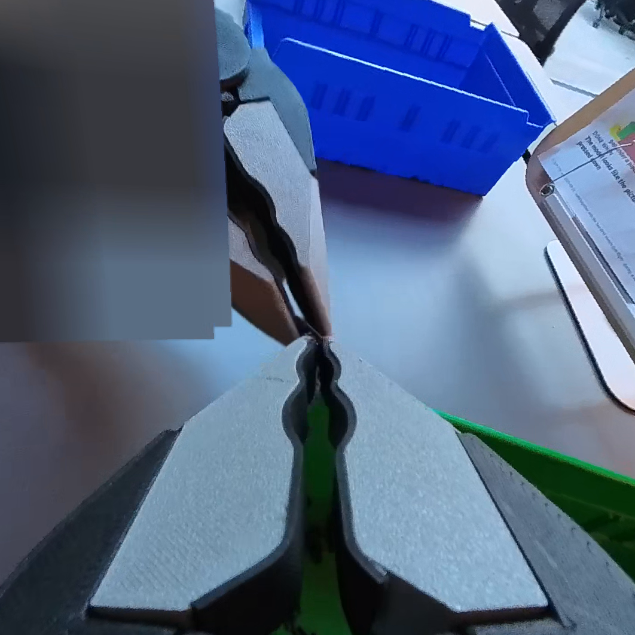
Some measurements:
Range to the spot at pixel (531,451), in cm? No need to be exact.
22 centimetres
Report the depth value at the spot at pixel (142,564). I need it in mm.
65 millimetres
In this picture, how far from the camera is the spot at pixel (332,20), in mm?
619 millimetres
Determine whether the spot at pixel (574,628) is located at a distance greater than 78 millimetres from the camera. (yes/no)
no
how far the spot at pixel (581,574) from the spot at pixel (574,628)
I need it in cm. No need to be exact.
1 centimetre
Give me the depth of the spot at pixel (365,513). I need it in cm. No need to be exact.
7 centimetres
